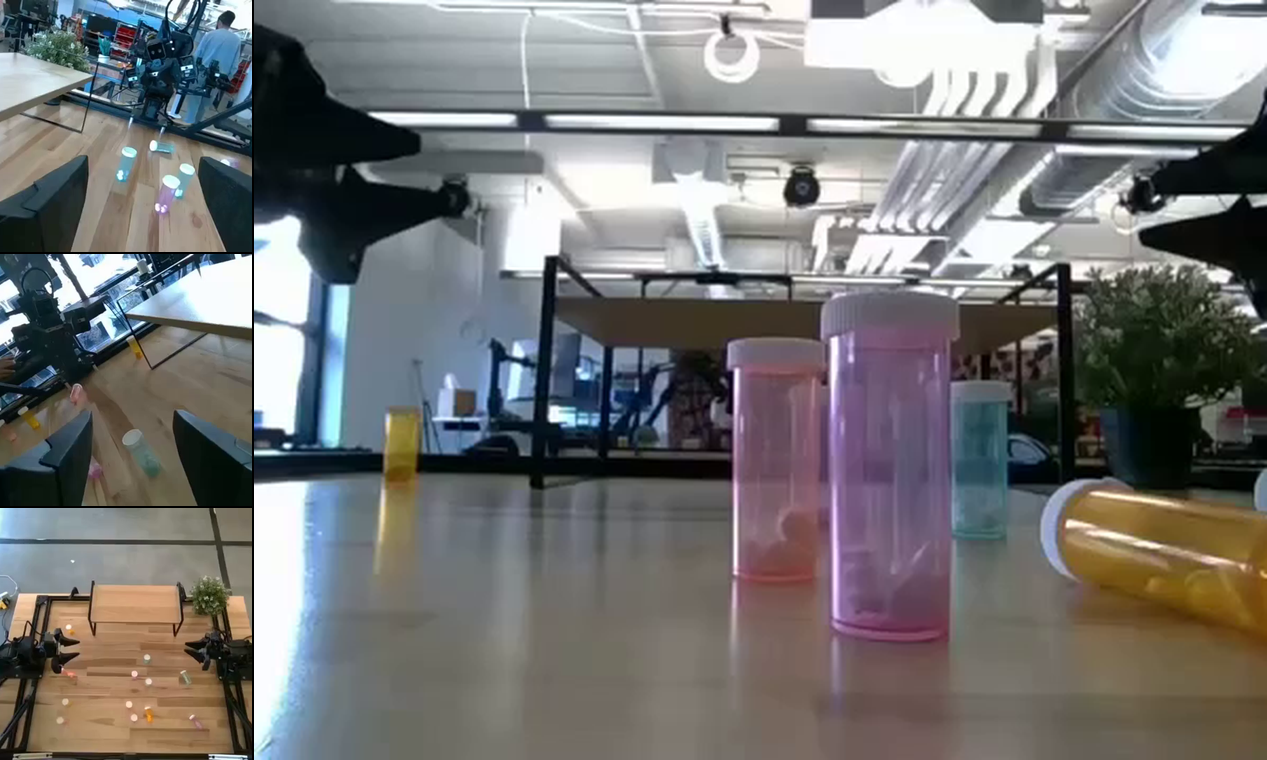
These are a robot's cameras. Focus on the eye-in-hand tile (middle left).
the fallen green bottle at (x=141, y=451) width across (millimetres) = 26
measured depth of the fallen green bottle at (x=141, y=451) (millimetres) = 285
